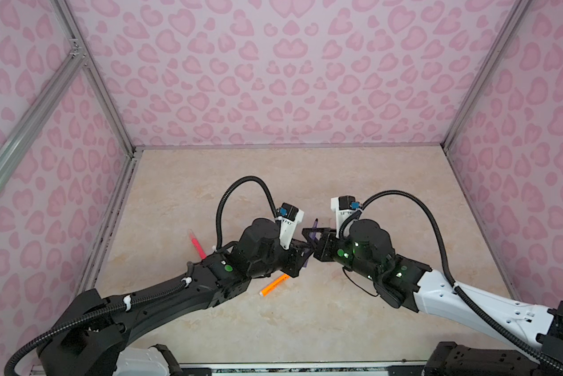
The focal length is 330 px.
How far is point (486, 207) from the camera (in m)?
1.069
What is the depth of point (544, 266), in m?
0.845
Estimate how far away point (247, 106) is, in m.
1.137
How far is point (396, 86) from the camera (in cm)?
107.8
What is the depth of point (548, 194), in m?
0.845
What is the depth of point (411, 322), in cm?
84.3
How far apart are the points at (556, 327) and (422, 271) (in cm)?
18.5
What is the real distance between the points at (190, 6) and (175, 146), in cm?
52.4
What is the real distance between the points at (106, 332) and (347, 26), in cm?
90.9
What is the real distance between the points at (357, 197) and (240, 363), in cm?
48.2
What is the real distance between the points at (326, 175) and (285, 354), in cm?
57.6
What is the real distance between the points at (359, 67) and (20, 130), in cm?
90.3
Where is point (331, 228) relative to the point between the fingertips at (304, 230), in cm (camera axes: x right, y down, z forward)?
5.0, -1.7, -7.5
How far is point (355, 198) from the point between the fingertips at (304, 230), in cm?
14.7
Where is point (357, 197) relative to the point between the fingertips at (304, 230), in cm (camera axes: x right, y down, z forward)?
10.8, -8.5, -6.8
